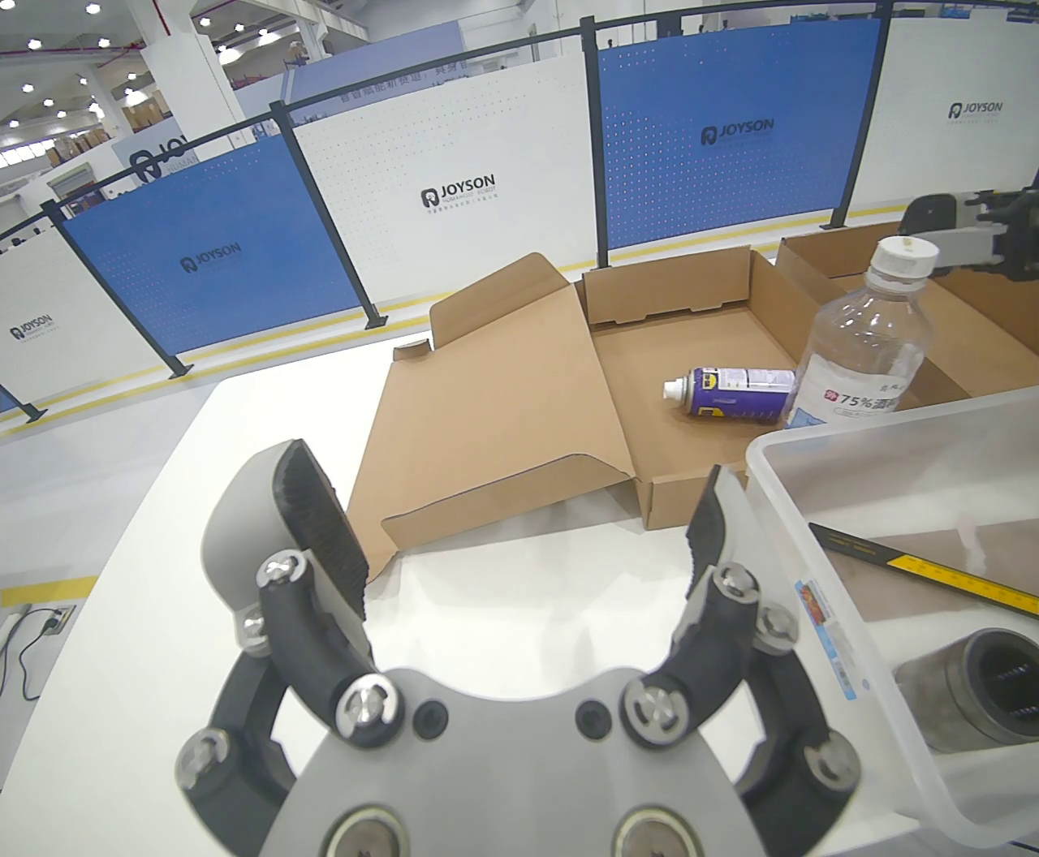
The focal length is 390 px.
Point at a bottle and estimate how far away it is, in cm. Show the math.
Location: (865, 357)
Edge pixels: (814, 320), (924, 359)
Size in the image = √((924 − 814)² + (359 − 320)²) = 117 px
Actual size ≈ 6.5 cm
Depth = focal length × actual size ÷ size in the image = 390 × 6.5 ÷ 117 = 21.7 cm
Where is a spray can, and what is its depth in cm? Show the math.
Location: (731, 391)
Edge pixels: (727, 418), (729, 368)
Size in the image = √((729 − 727)² + (418 − 368)²) = 50 px
Actual size ≈ 4.5 cm
Depth = focal length × actual size ÷ size in the image = 390 × 4.5 ÷ 50 = 35.1 cm
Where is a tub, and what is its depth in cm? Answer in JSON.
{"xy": [812, 455], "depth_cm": 23.4}
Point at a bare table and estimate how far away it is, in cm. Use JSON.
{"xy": [163, 527], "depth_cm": 42.3}
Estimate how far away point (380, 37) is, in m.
2.261
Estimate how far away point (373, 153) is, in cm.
189.2
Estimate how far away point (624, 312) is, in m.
0.491
